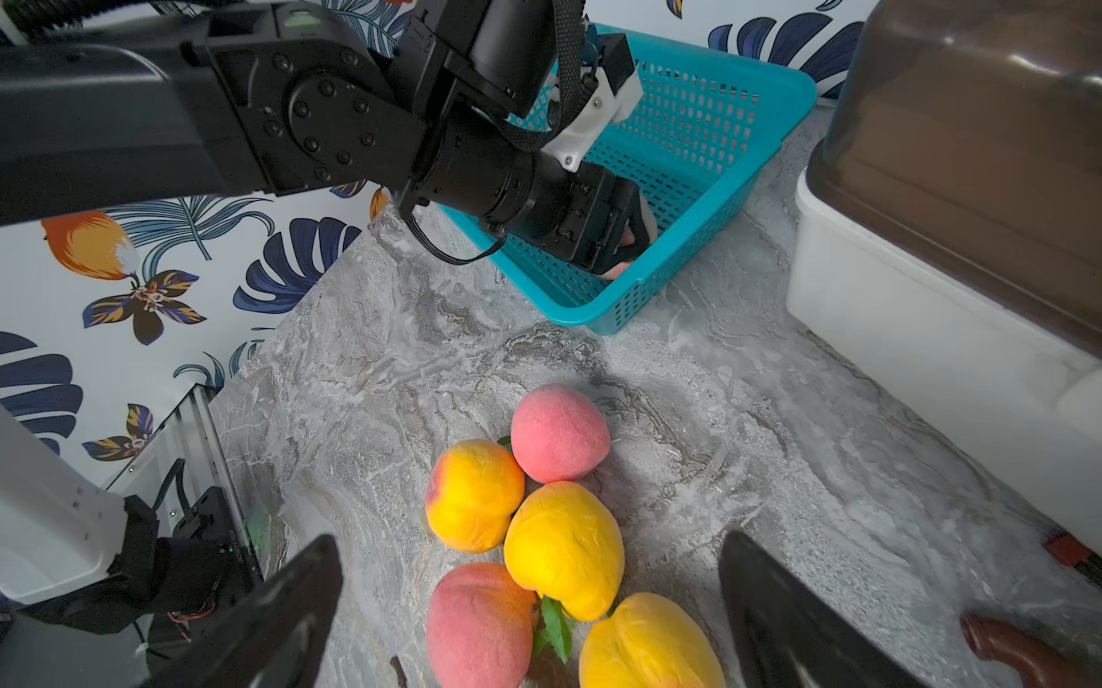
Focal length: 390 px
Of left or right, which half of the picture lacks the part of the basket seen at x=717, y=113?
Left
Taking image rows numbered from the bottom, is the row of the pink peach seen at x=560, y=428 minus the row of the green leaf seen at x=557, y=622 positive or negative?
Positive
